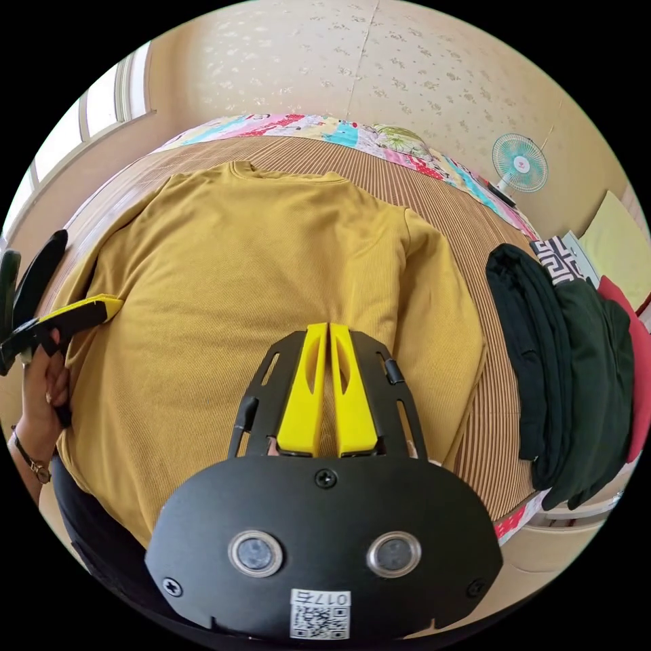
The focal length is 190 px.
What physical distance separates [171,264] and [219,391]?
0.18 m

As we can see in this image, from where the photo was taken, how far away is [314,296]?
205 mm

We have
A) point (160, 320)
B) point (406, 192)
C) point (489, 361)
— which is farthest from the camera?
point (406, 192)

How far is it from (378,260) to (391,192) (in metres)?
0.34

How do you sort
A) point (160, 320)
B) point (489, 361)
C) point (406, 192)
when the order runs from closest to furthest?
point (160, 320) → point (489, 361) → point (406, 192)

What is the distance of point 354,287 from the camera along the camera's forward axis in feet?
0.71

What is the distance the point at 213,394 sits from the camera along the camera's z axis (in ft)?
0.47

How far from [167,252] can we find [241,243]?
11.2cm

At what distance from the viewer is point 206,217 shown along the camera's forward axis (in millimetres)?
232

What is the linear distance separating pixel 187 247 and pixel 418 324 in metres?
0.32

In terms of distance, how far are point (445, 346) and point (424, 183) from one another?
65.3 cm

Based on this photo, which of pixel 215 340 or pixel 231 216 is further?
pixel 231 216

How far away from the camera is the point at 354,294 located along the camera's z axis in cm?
21.1

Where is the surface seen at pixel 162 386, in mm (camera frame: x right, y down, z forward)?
(-150, 52, 133)

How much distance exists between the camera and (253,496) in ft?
0.12

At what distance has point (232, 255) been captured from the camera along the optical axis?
8.14 inches

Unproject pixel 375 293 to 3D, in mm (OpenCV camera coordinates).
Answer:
(56, -40, 201)

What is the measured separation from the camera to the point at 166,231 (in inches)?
8.33

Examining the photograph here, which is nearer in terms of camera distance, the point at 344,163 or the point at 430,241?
the point at 430,241

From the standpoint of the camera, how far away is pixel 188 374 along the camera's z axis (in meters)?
0.14

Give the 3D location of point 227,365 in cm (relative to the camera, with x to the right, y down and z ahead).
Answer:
(-8.6, 3.1, 15.5)

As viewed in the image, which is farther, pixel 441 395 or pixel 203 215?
pixel 203 215

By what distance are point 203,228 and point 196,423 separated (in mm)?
256
